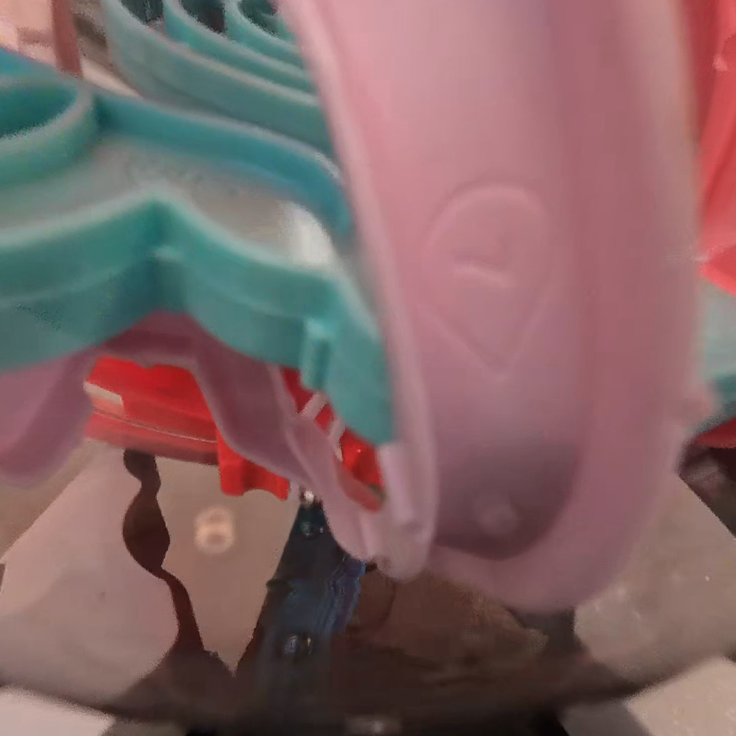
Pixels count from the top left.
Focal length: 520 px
> camera distance: the spot at (x=68, y=640) less than the spot at (x=149, y=454)?
Yes
> Depth reading at the maze ball near (x=497, y=182)?
Roughly 4.8 cm
> Is the spot at (x=151, y=8) more in the foreground than the spot at (x=335, y=651)?
Yes
> Depth reading at the spot at (x=45, y=649)?
Roughly 6.5 cm
> In the actual world, the spot at (x=315, y=479) is how far from the maze ball near (x=497, y=182)?
Roughly 4.6 cm
> What depth does the camera see the spot at (x=406, y=547) at?
Roughly 6.0 cm
